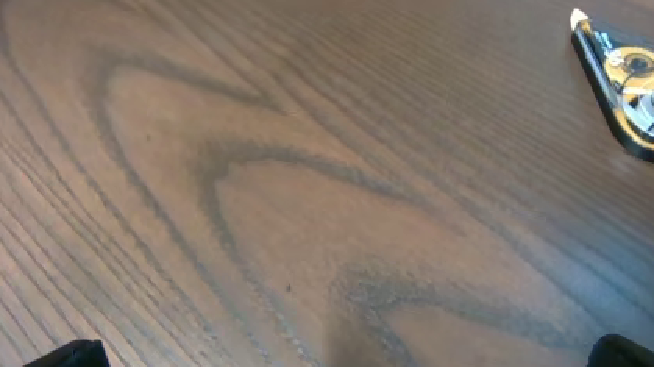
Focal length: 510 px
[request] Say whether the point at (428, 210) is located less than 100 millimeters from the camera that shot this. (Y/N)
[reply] N
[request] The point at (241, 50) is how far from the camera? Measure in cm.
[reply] 27.5 centimeters
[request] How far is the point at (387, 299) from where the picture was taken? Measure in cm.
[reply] 19.6 centimeters
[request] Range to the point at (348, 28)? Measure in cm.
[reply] 27.8 centimeters
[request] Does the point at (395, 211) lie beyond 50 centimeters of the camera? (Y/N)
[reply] N
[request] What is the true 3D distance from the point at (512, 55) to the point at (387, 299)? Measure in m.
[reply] 0.148 meters
